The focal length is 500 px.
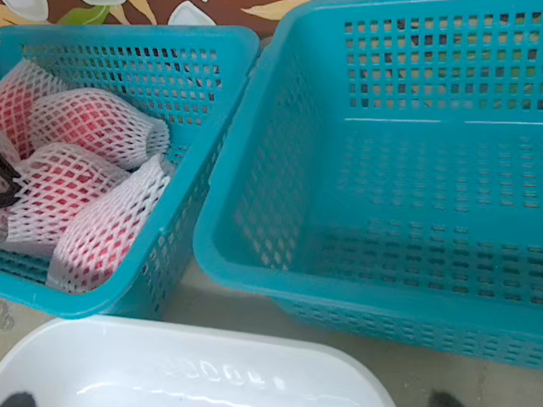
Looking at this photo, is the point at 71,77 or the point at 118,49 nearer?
the point at 118,49

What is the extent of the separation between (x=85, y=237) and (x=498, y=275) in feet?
0.92

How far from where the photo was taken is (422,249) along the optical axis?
38.2 centimetres

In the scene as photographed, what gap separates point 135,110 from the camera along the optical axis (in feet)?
1.58

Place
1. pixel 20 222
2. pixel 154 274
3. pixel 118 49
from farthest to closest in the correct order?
pixel 118 49 > pixel 20 222 > pixel 154 274

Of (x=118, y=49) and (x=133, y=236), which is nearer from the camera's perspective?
(x=133, y=236)

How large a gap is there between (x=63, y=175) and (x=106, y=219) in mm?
70

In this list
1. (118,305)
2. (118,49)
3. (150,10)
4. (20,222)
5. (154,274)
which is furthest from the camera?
(150,10)

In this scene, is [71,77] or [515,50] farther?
[71,77]

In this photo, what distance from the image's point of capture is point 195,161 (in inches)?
13.71

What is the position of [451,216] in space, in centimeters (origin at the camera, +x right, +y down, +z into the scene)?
(13.2, 0.6, 39.3)

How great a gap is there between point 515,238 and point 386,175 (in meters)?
0.10

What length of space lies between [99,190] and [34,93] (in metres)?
0.17

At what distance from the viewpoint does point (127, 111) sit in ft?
1.55

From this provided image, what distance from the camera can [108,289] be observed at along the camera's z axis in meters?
0.29

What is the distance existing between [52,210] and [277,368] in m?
0.21

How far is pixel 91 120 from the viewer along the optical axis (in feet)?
1.49

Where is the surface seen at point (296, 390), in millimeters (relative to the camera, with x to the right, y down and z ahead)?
(13, 98, 310)

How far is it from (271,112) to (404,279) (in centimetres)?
14.3

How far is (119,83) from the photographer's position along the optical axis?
49.9cm

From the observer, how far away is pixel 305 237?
401 millimetres

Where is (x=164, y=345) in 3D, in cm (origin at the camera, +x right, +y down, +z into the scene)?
(-6.6, 7.9, 31.6)

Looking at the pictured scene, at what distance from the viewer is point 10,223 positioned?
38.0 centimetres
